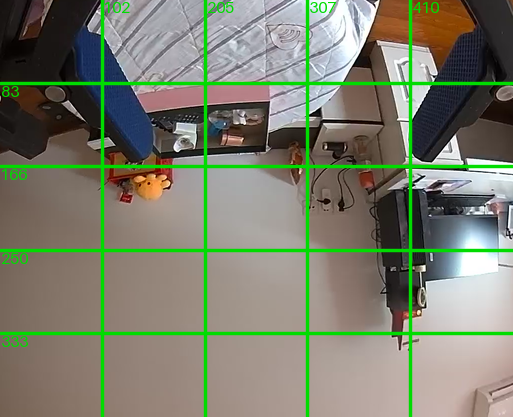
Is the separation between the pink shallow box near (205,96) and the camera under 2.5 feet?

Yes

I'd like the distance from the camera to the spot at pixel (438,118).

About 0.3 feet

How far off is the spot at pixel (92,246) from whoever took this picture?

About 5.7 feet

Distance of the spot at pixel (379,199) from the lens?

About 5.1 feet

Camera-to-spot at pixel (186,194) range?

About 5.7 feet

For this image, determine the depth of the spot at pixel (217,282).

About 5.5 feet

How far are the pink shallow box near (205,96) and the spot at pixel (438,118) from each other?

About 1.7 feet

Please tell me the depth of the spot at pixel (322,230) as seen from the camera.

About 5.5 feet

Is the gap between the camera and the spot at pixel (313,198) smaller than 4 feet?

No

